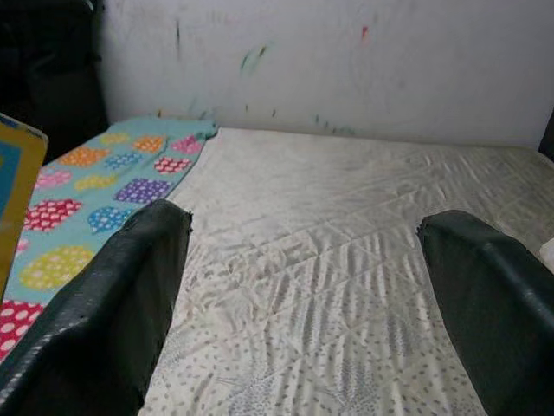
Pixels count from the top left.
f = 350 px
Prompt: Would you say the surface at <525, 174> or the surface at <400, 326> is farther from the camera? Answer in a sentence.
Response: As for the surface at <525, 174> and the surface at <400, 326>, the farther away is the surface at <525, 174>.

Prompt: What's the camera's distance to the surface at <296, 168>? Answer in a sentence.
Response: From where the picture was taken, the surface at <296, 168> is about 113.0 centimeters away.

Prompt: between the surface at <254, 273> and the surface at <303, 158> which is further from camera
Answer in a sentence.
Response: Given the surface at <254, 273> and the surface at <303, 158>, the farther one from the lens is the surface at <303, 158>.

Prompt: Say how much deeper the surface at <109, 161> sits than the surface at <200, 271>. Answer in a sentence.
Response: Subtracting the depth of the surface at <200, 271> from that of the surface at <109, 161> gives 44.1 centimeters.

Prompt: Between the surface at <525, 174> and the surface at <400, 326>, what's the distance? Answer in a sentence.
Response: Measured point to point, the surface at <525, 174> and the surface at <400, 326> are 82.2 centimeters apart.

